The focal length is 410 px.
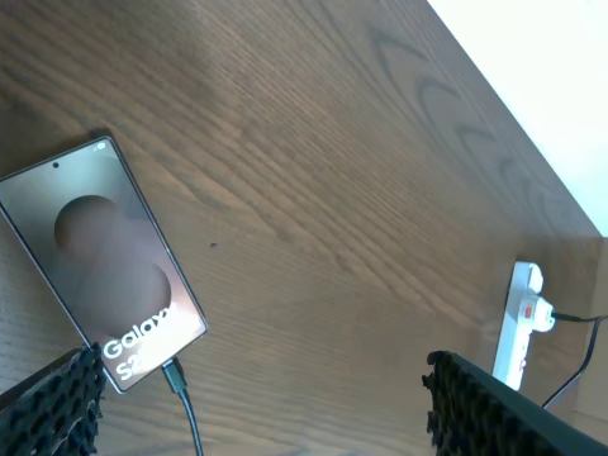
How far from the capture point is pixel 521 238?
0.729 metres

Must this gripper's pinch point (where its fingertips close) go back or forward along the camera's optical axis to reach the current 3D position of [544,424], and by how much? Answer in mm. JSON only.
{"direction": "back", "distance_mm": 31}

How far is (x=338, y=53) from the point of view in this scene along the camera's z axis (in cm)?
41.6

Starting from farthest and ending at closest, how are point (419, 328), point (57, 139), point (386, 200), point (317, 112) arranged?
1. point (419, 328)
2. point (386, 200)
3. point (317, 112)
4. point (57, 139)

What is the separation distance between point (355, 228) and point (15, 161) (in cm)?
31.0

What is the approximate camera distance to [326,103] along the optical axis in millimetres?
406

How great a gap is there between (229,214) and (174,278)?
72mm

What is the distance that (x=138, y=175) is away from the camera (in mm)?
286

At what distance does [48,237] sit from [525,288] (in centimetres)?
68.7

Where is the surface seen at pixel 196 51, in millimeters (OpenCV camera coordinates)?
(-83, -136, 312)

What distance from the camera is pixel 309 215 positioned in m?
0.398

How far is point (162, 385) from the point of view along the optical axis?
30.4cm

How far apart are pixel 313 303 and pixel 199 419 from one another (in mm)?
147

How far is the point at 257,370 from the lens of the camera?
0.363 m

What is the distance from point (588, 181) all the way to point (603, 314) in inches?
13.98

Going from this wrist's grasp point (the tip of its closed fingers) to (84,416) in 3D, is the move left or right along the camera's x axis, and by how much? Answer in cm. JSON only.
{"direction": "left", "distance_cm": 3.8}

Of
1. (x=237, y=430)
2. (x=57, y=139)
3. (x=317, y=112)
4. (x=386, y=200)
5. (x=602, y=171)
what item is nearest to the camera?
(x=57, y=139)

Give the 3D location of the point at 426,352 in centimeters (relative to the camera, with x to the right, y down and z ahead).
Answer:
(15.7, 16.2, 54.3)

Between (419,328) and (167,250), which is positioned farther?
(419,328)

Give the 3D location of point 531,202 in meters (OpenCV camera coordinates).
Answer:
(0.401, -0.046, 0.752)

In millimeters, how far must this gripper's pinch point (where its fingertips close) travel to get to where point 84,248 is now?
211

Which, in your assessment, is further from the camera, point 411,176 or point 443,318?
point 443,318

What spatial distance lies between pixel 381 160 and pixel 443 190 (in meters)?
0.134

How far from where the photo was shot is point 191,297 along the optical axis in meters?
0.308

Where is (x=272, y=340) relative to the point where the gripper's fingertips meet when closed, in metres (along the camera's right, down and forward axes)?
(-0.022, 0.068, 0.279)

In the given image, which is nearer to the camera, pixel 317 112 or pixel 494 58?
pixel 317 112

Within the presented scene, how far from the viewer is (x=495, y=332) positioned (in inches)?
26.63
